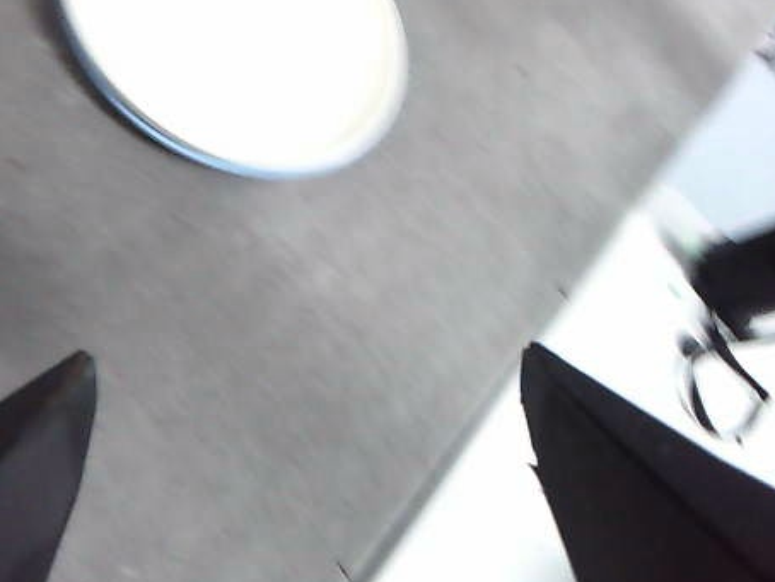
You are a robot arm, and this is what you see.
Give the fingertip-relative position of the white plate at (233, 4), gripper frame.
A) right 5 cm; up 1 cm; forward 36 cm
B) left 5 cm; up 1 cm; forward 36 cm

B

